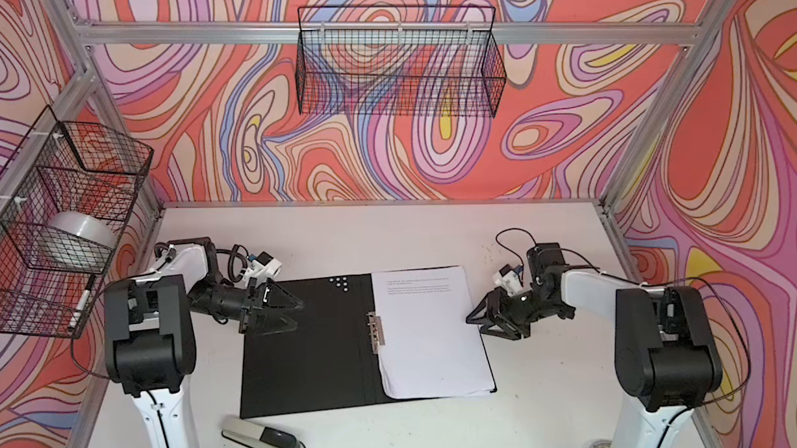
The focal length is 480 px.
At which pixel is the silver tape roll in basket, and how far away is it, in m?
(78, 239), 0.716 m
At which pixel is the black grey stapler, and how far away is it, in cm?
(281, 445), 78.8 cm
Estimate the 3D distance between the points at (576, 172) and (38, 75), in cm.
118.6
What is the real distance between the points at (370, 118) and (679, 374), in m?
0.798
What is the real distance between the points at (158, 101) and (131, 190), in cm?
31.8
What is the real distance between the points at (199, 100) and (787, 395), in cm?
121.0
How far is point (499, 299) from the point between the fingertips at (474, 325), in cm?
10.9
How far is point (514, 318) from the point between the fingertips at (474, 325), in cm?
11.0
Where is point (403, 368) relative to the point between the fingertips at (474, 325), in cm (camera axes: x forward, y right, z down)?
-5.7, -15.2, 7.5
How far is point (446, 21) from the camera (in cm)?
93.9
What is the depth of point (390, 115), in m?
1.107
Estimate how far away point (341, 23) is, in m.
0.934
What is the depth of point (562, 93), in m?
1.065
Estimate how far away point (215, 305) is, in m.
0.812
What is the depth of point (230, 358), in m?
0.954
